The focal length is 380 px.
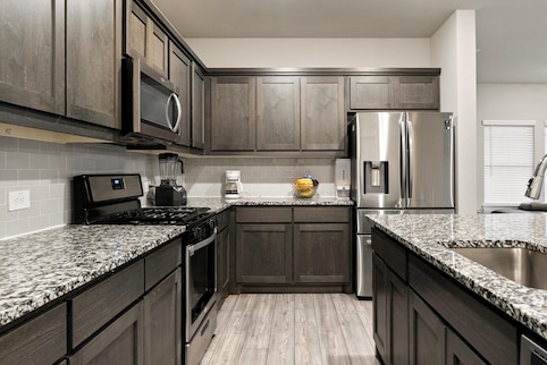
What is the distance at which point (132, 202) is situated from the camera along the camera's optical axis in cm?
268

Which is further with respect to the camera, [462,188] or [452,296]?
[462,188]

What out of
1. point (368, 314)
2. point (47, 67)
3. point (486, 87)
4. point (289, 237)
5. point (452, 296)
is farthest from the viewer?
point (486, 87)

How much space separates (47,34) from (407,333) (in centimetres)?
180

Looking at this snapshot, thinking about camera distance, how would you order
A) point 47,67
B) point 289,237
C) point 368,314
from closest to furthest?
point 47,67 → point 368,314 → point 289,237

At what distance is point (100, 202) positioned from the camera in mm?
2205

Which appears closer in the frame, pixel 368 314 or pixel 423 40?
pixel 368 314

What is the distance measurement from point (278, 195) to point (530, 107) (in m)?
4.81

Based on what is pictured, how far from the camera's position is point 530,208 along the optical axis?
16.5ft

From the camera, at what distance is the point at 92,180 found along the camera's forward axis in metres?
2.16

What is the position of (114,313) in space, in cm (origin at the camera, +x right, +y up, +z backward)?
(-51, -42, -121)

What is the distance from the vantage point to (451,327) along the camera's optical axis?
1.09 m

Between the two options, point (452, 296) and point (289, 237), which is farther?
point (289, 237)

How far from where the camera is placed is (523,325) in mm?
724

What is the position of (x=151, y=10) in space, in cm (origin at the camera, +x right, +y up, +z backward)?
(-73, 103, -236)

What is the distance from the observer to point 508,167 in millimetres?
6128

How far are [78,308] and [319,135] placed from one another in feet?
10.5

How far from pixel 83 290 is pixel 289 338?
1.88 metres

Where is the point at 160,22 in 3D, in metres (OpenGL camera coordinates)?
(-0.73, 1.04, -2.53)

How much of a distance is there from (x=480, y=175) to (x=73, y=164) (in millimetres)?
5968

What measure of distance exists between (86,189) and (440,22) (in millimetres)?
3498

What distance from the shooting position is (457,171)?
11.3 ft

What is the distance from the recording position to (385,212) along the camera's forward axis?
11.3 ft
